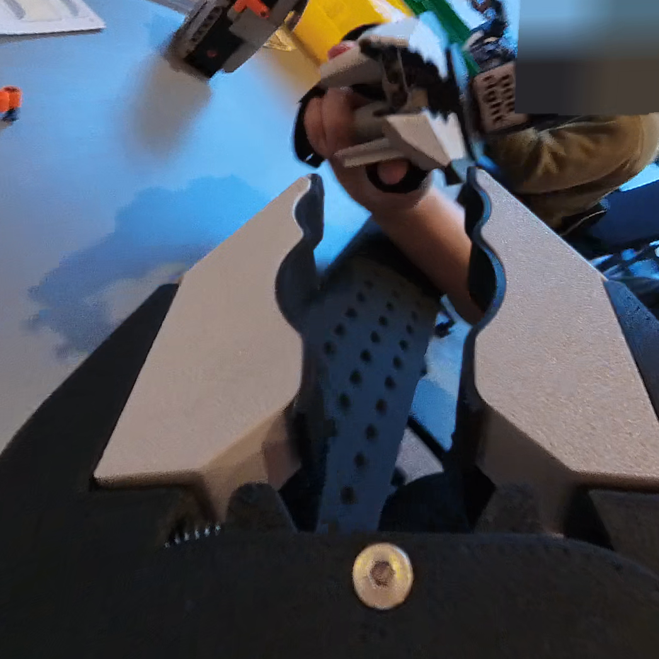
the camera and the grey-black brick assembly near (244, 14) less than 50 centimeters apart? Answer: Yes.
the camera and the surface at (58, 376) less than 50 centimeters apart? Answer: Yes.
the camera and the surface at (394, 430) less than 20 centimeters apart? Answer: No.
